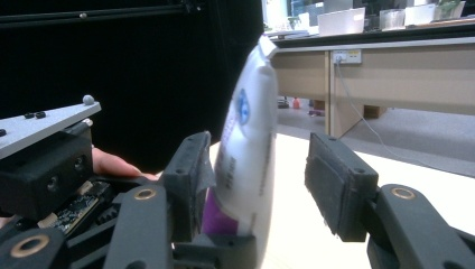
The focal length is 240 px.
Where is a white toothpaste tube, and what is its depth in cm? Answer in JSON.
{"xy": [238, 206], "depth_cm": 10.3}
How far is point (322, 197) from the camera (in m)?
0.089
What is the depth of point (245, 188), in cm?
9.7
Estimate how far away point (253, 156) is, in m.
0.092
